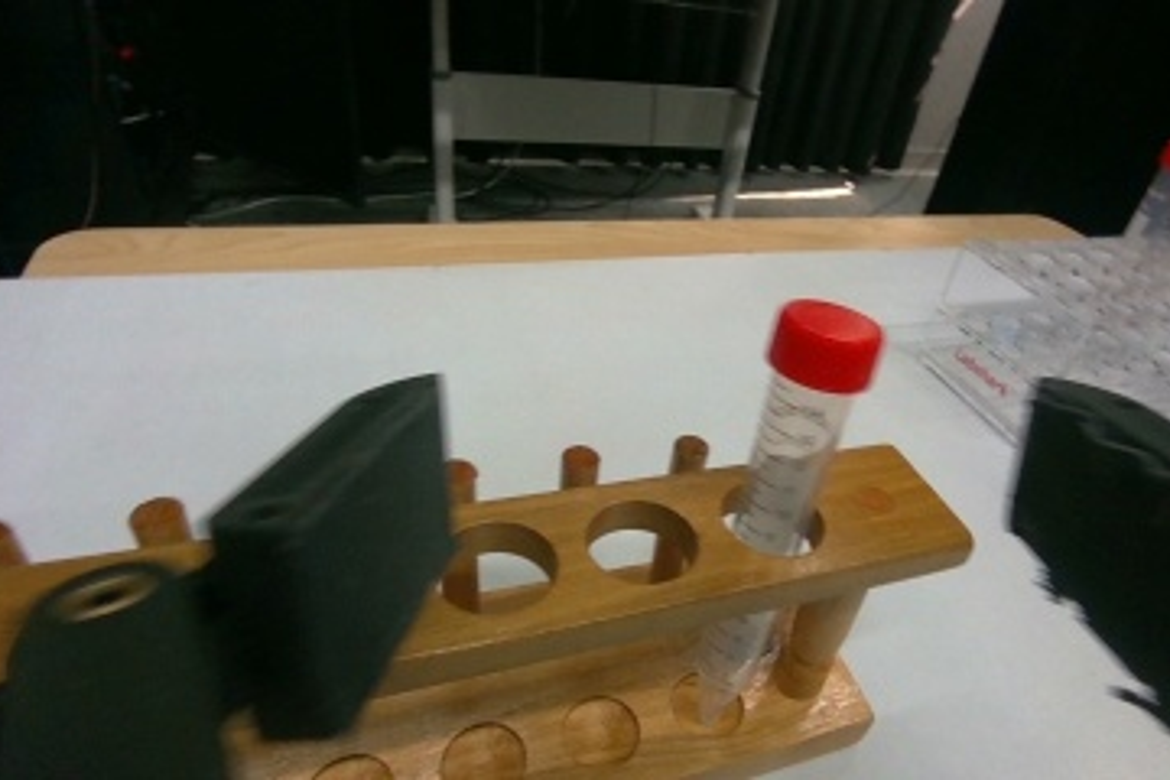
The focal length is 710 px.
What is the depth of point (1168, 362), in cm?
37.4
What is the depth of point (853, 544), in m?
0.151
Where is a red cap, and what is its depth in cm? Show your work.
Pixel: (827, 339)
Endpoints: (774, 332), (877, 361)
Apparent size = sqrt((877 - 774)**2 + (361 - 332)**2) = 107 px
Physical size ~ 2.0 cm
Depth = focal length * physical size / apparent size = 710 * 2.0 / 107 = 13.3 cm
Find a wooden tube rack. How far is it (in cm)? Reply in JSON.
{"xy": [537, 687], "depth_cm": 18.9}
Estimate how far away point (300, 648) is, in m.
0.066
